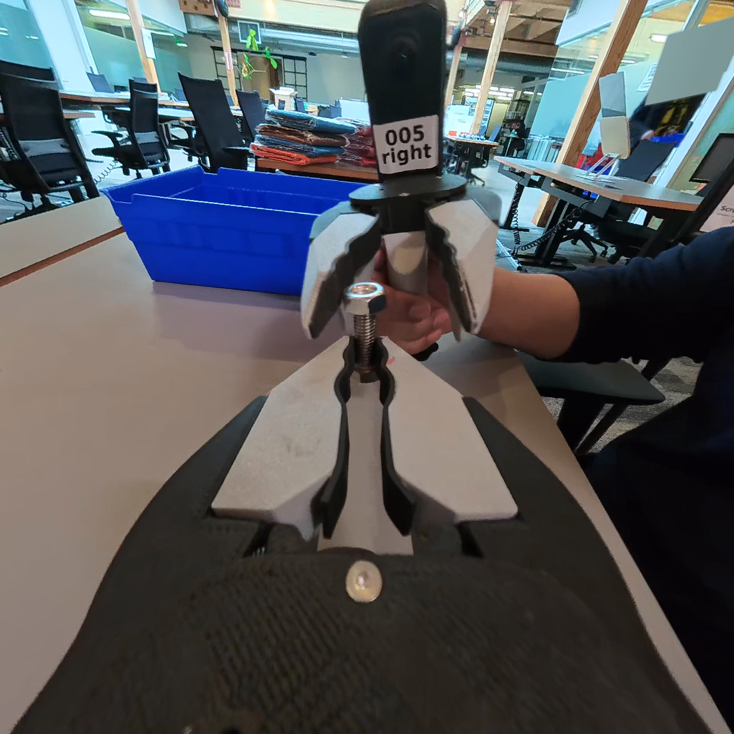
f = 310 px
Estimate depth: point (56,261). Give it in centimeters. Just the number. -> 41
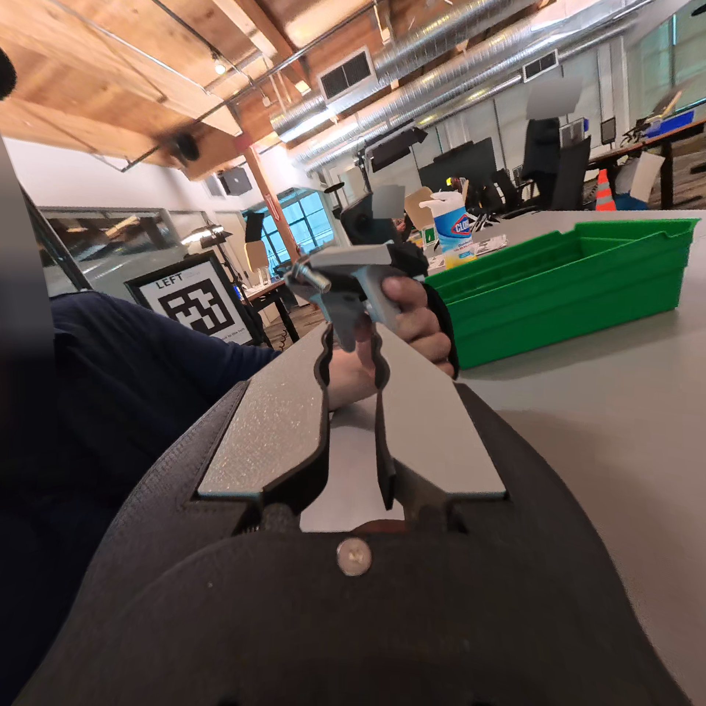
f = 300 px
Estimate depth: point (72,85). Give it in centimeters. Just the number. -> 292
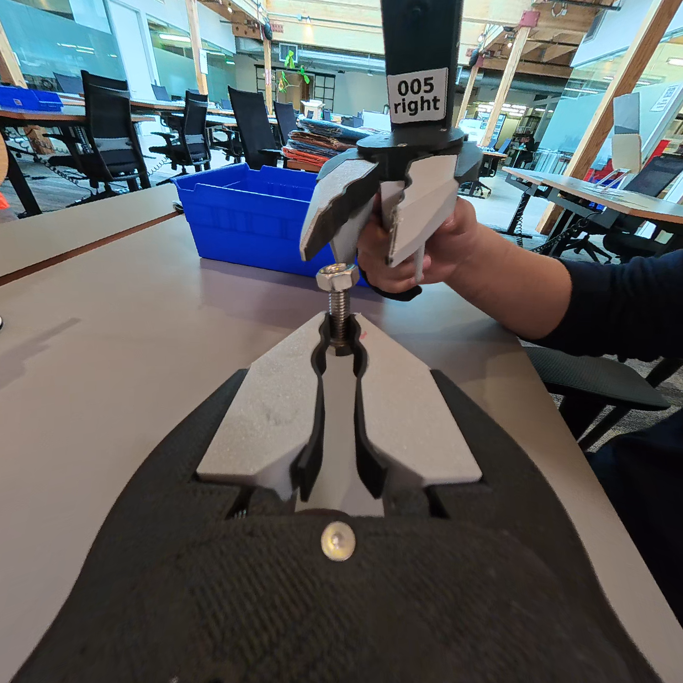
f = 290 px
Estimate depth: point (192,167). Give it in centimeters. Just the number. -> 397
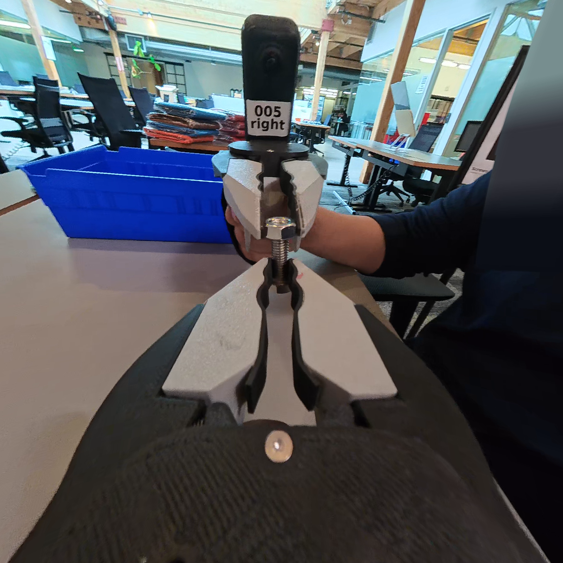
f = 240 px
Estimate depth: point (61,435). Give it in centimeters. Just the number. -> 16
